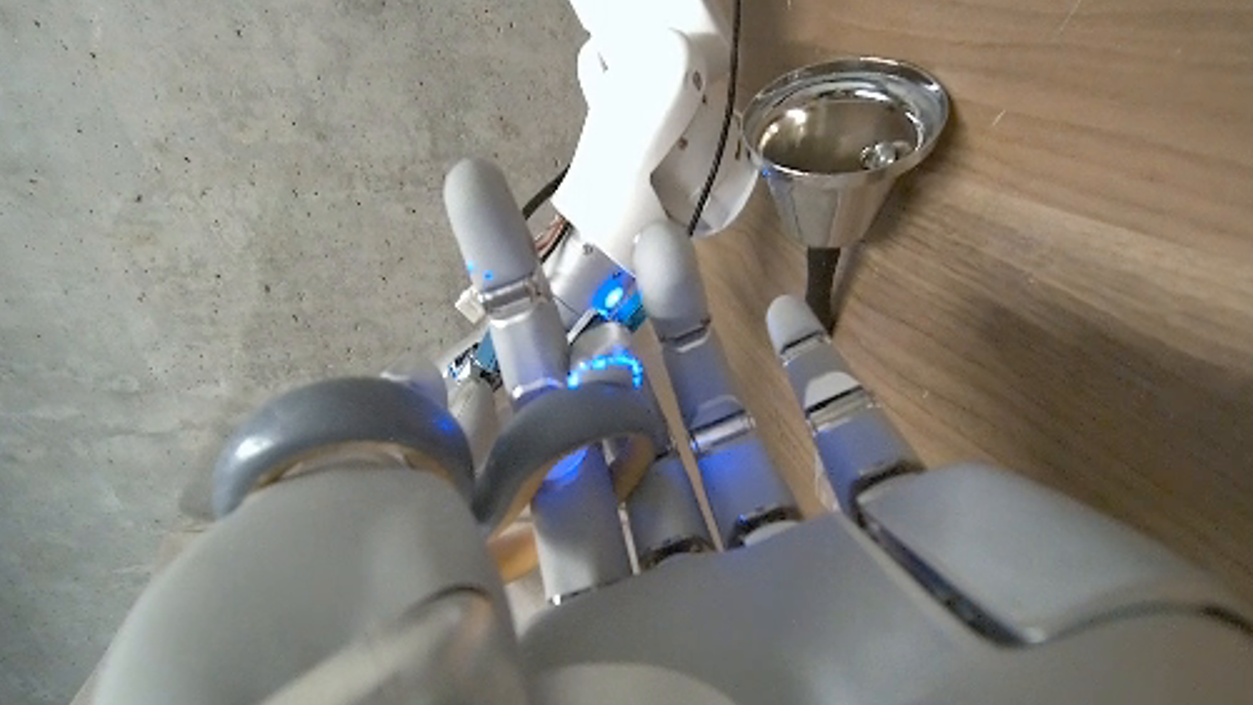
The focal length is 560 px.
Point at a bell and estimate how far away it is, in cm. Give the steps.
Position in the image: (839, 121)
Endpoints: (743, 116), (884, 201)
Size in pixels = √((884 − 743)² + (201 − 116)²) = 165 px
True size ≈ 7.0 cm
Distance from the camera = focal length × true size ÷ size in pixels = 560 × 7.0 ÷ 165 = 23.8 cm
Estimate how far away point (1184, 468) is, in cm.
14.6
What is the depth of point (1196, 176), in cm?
13.8
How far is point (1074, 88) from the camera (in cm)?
16.6
